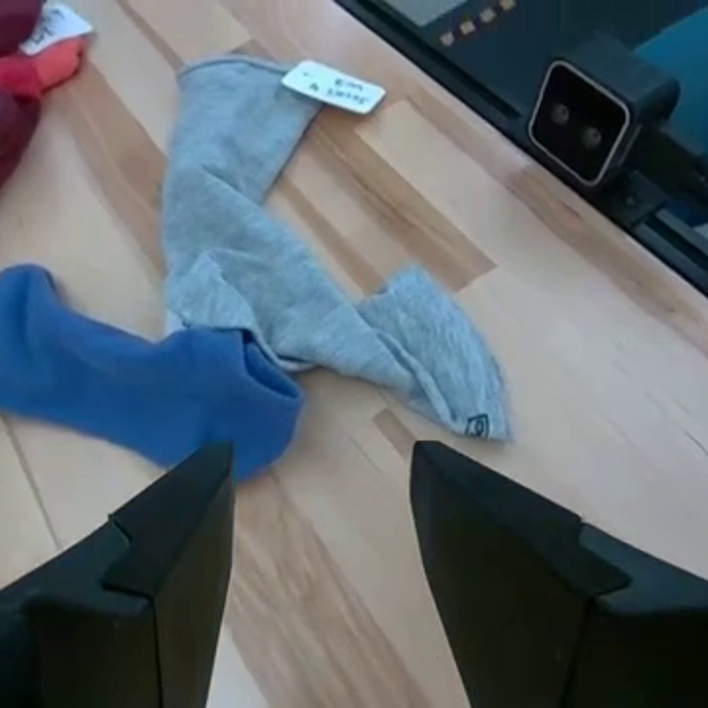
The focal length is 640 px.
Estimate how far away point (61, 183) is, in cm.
34.9
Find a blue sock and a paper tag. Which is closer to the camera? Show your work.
Blue sock: pixel (166, 396), depth ≈ 25.2 cm
Paper tag: pixel (313, 79), depth ≈ 33.8 cm
Compare the depths: 25.2 < 33.8
Closer: blue sock
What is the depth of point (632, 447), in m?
0.24
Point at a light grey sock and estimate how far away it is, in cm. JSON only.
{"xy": [248, 278], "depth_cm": 27.6}
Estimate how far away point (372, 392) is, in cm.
26.3
